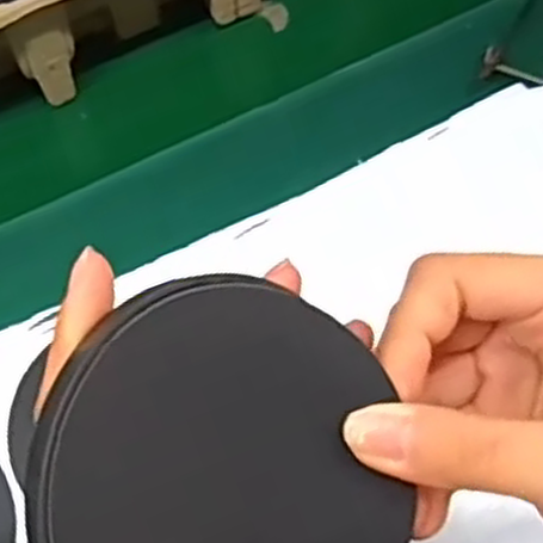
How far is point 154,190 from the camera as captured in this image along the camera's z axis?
582 mm

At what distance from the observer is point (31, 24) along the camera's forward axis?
52.5 cm

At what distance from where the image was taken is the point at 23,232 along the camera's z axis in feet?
1.85

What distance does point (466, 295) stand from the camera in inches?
9.92

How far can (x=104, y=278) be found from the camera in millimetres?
225

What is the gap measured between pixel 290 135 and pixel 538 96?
0.19m

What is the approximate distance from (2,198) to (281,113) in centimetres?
20.1

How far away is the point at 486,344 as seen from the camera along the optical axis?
0.911ft

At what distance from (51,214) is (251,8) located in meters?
0.19

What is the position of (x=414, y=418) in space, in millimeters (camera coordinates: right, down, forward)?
(35, 36, 239)

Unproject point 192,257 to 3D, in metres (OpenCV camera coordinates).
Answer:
(-0.037, -0.007, 0.436)

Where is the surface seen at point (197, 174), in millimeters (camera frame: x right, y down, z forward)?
(-47, -62, 585)

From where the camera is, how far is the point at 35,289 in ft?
1.88

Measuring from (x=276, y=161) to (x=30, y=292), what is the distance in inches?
6.88

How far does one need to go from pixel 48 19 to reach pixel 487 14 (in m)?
0.27

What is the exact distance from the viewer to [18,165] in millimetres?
621

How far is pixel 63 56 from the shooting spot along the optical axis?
1.839 feet
